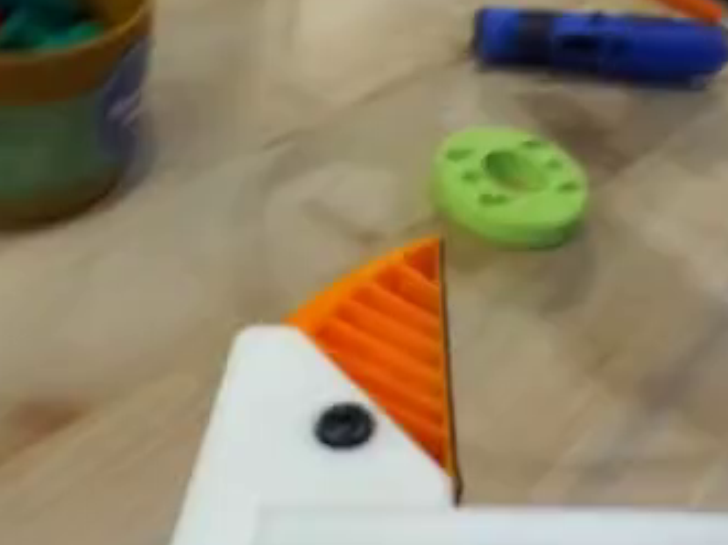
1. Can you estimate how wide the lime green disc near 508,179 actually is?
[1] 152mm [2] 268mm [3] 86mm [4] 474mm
3
